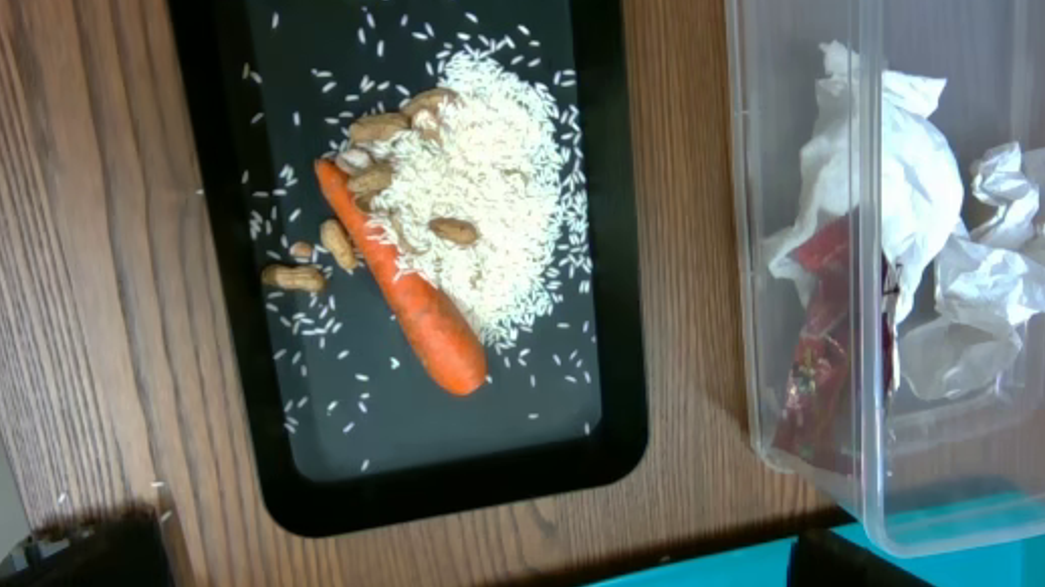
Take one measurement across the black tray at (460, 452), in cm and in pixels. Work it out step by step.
True size: about 20.5 cm
Edge pixels: (218, 248), (634, 218)
Size in pixels = sqrt((634 - 218)^2 + (248 - 218)^2) = 417 px
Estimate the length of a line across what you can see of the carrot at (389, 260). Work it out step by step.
True size: about 12.8 cm
Edge pixels: (322, 160), (475, 388)
Size in pixels = sqrt((475 - 322)^2 + (388 - 160)^2) = 275 px
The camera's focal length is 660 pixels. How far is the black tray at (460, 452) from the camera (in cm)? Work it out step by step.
Depth = focal length * true size / size in pixels = 660 * 20.5 / 417 = 32.4 cm
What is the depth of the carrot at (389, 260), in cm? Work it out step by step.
Depth = focal length * true size / size in pixels = 660 * 12.8 / 275 = 30.7 cm
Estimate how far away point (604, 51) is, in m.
0.320
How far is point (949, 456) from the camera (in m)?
0.390
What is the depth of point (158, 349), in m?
0.310
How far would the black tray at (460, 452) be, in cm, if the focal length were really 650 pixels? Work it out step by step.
Depth = focal length * true size / size in pixels = 650 * 20.5 / 417 = 32.0 cm
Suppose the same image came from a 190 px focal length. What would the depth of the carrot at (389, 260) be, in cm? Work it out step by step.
Depth = focal length * true size / size in pixels = 190 * 12.8 / 275 = 8.8 cm
